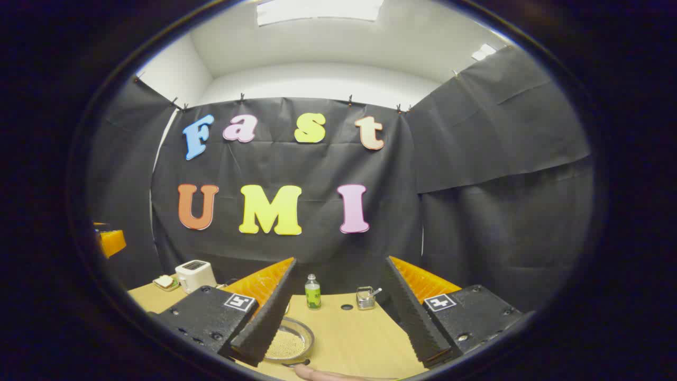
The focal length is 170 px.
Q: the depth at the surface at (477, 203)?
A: 0.569 metres
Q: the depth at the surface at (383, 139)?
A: 1.099 metres
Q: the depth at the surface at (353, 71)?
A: 1.479 metres
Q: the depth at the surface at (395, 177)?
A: 1.043 metres
